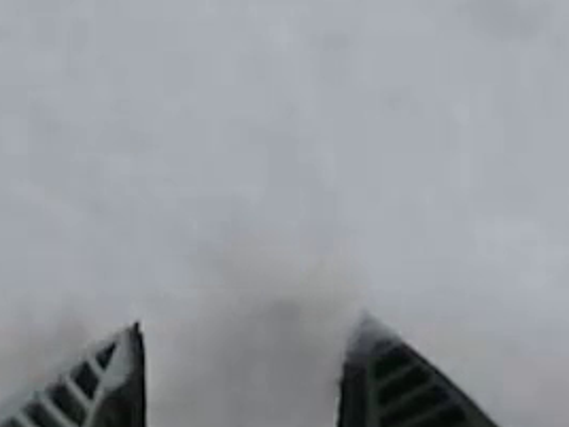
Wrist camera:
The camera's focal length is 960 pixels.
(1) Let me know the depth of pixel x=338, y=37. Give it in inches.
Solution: 4.1
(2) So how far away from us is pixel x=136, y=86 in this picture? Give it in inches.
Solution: 4.1
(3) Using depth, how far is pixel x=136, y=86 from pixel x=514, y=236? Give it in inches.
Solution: 1.8
